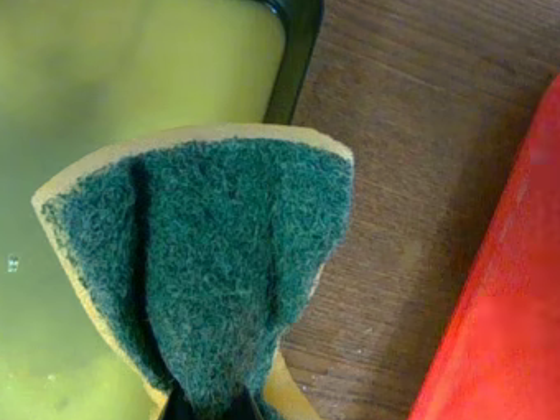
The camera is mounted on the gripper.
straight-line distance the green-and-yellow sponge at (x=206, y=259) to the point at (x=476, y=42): 8.7 inches
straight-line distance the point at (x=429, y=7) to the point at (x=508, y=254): 4.8 inches
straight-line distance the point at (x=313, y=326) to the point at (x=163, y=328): 6.1 inches
